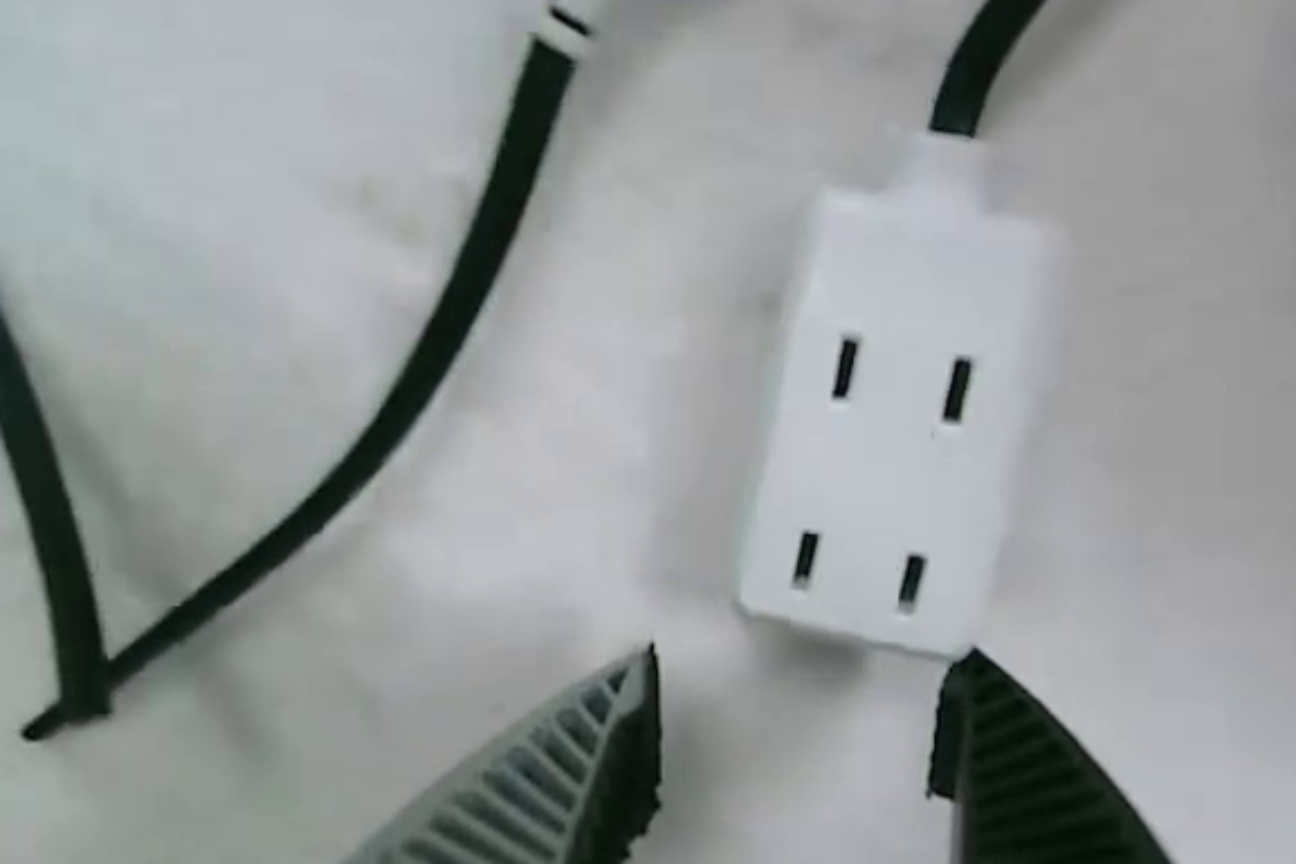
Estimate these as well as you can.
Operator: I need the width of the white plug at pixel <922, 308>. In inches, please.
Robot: 1.1in
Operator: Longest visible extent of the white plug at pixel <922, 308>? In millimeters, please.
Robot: 56mm
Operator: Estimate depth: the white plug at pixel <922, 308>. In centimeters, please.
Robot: 10.7cm
